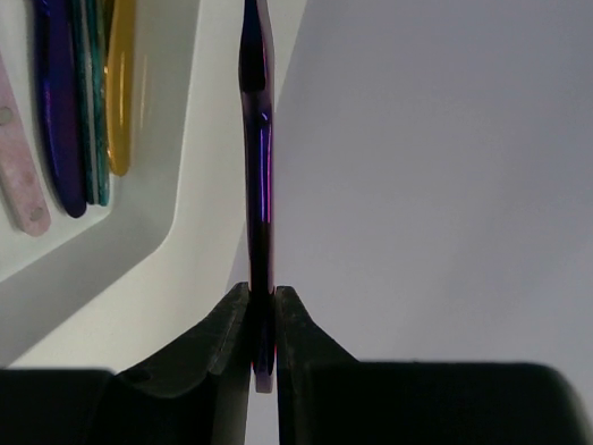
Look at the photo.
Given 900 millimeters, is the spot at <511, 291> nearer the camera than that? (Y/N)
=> Y
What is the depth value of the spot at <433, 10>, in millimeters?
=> around 344 millimeters
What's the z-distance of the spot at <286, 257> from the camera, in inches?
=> around 19.5 inches
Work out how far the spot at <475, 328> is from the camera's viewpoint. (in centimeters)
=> around 43.6 centimeters
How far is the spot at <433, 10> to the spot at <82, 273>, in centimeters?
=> around 30.9 centimeters
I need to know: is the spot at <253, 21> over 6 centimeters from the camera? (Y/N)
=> Y
